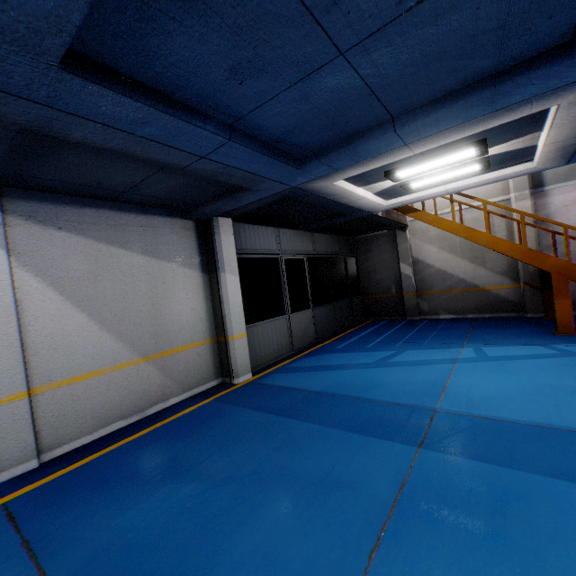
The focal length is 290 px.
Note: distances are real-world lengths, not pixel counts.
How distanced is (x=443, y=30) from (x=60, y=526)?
5.67 meters

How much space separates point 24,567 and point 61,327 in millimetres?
2933

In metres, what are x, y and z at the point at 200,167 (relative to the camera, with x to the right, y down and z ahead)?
(-1.18, -1.61, 3.86)

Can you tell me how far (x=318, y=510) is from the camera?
2660 millimetres

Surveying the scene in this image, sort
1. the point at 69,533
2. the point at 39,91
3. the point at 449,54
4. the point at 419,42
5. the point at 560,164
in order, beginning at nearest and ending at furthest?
the point at 39,91 < the point at 419,42 < the point at 449,54 < the point at 69,533 < the point at 560,164

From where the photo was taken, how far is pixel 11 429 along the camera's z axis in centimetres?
387

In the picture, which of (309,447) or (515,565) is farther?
(309,447)

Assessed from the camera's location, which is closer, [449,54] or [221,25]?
[221,25]

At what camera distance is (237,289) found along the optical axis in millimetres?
6734

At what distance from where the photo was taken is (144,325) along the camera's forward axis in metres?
5.43

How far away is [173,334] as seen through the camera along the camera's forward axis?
231 inches

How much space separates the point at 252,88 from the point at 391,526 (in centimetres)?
404

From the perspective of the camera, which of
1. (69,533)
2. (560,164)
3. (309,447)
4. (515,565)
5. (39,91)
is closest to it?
(515,565)

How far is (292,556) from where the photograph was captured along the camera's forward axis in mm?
2246

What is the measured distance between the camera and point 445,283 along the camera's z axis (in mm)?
11055

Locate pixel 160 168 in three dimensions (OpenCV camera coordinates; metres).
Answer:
(-1.82, -1.70, 4.11)

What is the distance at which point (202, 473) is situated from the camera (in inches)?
135

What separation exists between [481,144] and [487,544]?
5008 mm

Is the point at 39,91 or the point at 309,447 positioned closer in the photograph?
the point at 39,91

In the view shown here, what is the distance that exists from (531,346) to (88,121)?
28.7 feet

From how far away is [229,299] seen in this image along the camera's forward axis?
653 centimetres

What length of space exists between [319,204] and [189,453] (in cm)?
534

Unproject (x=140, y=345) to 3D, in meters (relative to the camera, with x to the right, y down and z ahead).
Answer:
(-2.73, 1.06, 5.35)
